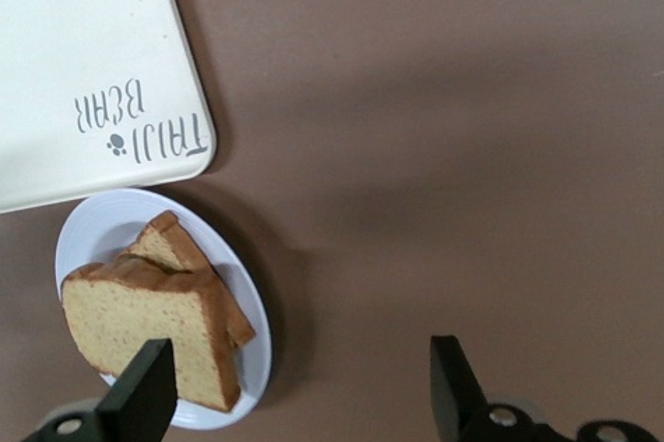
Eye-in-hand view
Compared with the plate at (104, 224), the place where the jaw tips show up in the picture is lower.
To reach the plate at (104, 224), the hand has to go left.
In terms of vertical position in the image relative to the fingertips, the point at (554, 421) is further down.
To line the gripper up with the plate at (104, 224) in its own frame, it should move 0.182 m to the left and 0.030 m down.
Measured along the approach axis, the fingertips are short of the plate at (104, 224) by 0.285 m.
